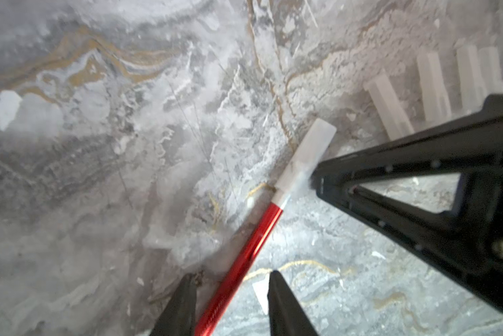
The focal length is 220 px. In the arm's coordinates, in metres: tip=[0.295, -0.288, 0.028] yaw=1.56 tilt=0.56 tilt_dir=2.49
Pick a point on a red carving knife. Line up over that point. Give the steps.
Red carving knife: pixel (243, 254)
Spot straight below the gripper: (222, 265)
Error right in the image ≈ 0.011 m
Error up in the image ≈ 0.004 m
Image right, in the arm's axes = (cos(yaw), sin(yaw)) = (cos(1.56), sin(1.56)) = (0.011, 1.000)
Image up, in the arm's axes = (-sin(yaw), cos(yaw)) = (-1.000, 0.011)
Move = error right × image right + error up × image up = 0.011 × (0.011, 1.000) + 0.004 × (-1.000, 0.011) = (-0.004, 0.011) m
Goal = tip + move = (0.295, -0.288) + (-0.004, 0.011) = (0.291, -0.277) m
Length of the move = √((-0.004)² + 0.011²) = 0.012 m
Lined up before the move (within 0.02 m)? 0.012 < 0.02, so yes
